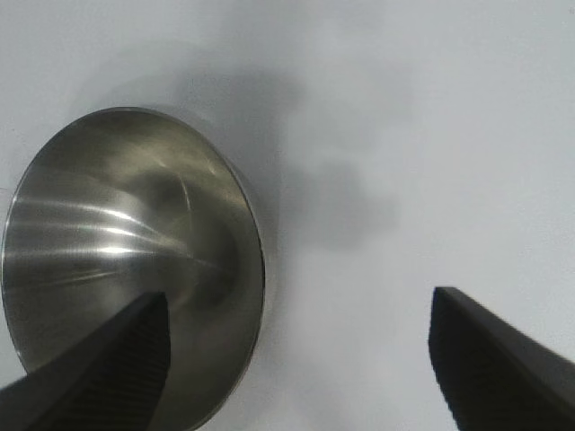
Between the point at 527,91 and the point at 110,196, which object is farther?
the point at 110,196

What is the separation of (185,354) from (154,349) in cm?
24.1

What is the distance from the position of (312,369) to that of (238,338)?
55 mm

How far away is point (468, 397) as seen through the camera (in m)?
0.10

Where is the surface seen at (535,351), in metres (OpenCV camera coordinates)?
(0.045, 0.027, 0.086)

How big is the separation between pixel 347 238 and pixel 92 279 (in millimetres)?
188

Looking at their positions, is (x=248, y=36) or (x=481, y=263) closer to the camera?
(x=481, y=263)

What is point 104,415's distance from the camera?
3.35 inches

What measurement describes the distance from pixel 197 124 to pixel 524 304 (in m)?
0.26

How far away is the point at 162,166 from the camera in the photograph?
1.130 ft

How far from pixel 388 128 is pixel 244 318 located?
0.545ft

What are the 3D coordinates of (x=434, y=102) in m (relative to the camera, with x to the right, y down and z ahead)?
(0.096, -0.068, 0.309)

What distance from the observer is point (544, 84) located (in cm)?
28.9

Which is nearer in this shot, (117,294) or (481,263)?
(481,263)

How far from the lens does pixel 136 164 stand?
0.34 meters

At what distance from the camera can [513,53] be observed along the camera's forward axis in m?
0.30

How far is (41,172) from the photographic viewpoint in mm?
298

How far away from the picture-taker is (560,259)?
277mm

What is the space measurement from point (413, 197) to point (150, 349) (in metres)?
0.23

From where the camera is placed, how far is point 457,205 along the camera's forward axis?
0.30 m

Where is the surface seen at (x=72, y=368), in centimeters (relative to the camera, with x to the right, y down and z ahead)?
(-3.9, 2.9, 8.3)
